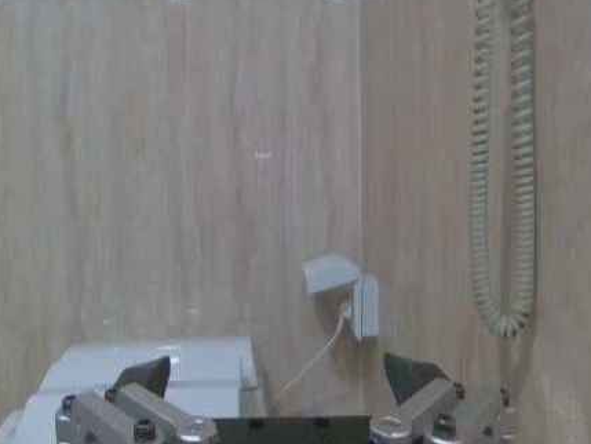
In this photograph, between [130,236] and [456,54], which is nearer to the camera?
[456,54]

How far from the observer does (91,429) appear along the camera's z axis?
0.14m

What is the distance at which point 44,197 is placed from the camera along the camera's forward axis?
0.98 m

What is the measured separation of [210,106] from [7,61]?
0.46 m

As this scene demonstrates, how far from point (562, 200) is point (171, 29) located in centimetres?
83.7

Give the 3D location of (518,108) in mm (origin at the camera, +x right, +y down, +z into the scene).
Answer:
(202, -77, 424)

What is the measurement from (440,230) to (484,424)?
48.5 centimetres

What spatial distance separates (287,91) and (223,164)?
18.7 cm

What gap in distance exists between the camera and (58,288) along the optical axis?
986mm

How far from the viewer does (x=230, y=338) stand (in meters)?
0.93

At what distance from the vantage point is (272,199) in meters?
1.01

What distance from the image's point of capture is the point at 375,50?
0.91m

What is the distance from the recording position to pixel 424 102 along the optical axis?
67.7 centimetres

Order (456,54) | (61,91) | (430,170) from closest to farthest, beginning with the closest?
(456,54) → (430,170) → (61,91)

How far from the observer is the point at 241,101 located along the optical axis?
1.00 metres

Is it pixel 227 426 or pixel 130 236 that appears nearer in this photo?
pixel 227 426

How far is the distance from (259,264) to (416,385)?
2.794 feet

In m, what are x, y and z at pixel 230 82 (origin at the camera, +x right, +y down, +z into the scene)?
(-0.144, -0.234, 0.998)

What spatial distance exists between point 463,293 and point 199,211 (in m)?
0.62

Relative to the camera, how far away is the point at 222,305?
1016 millimetres

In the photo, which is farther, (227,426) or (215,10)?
(215,10)

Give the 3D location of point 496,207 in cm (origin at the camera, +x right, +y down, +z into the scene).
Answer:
(18.9, -1.0, 43.8)

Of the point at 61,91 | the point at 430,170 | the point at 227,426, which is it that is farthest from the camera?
the point at 61,91
